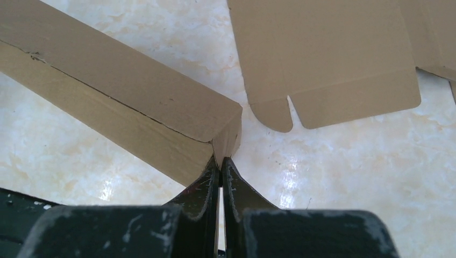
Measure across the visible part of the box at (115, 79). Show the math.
Real size ≈ 6.4 cm
Edges: (91, 127), (132, 48)
Apparent size = √((132 − 91)² + (127 − 48)²) = 89 px
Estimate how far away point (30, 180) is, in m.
0.353
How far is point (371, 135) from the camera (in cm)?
33.9
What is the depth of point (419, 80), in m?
0.344
